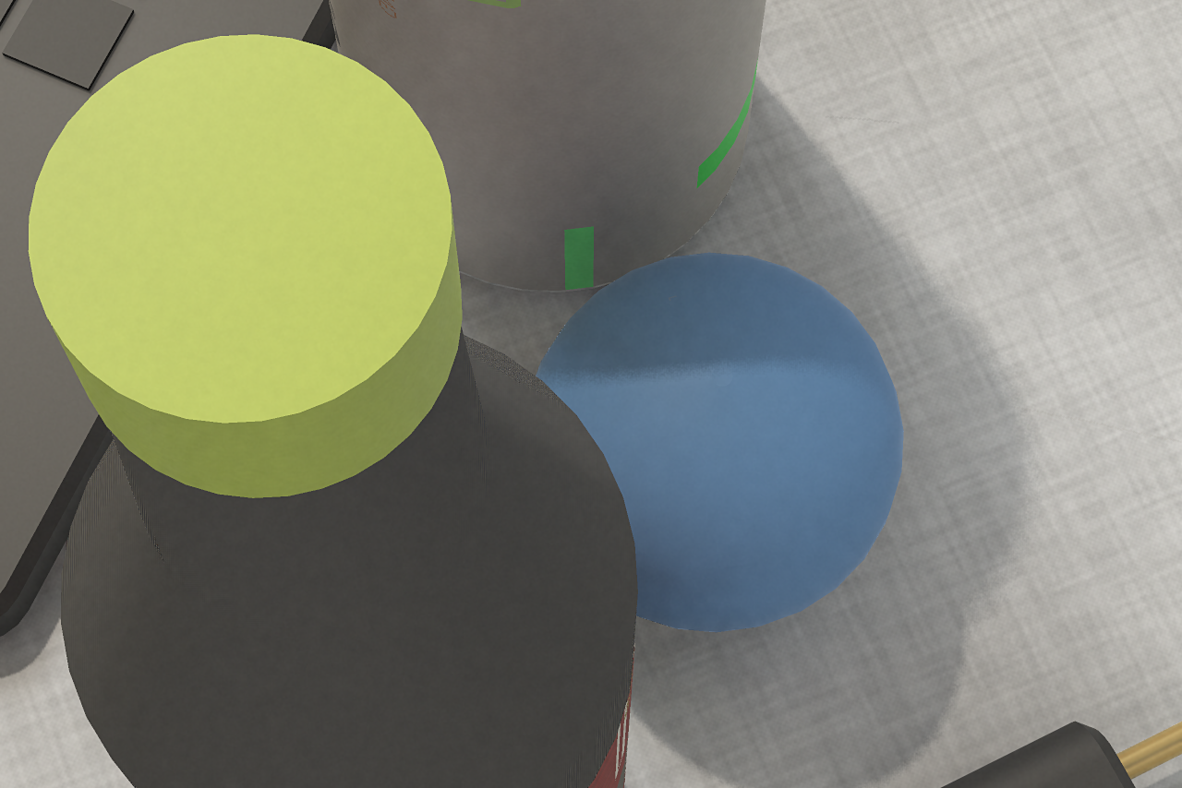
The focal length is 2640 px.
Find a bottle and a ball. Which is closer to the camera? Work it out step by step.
Bottle: pixel (314, 453), depth ≈ 19.1 cm
Ball: pixel (733, 434), depth ≈ 36.7 cm
Compare the depths: 19.1 < 36.7
Closer: bottle
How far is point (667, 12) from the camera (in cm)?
34.9
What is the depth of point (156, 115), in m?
0.190
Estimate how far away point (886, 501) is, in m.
0.385
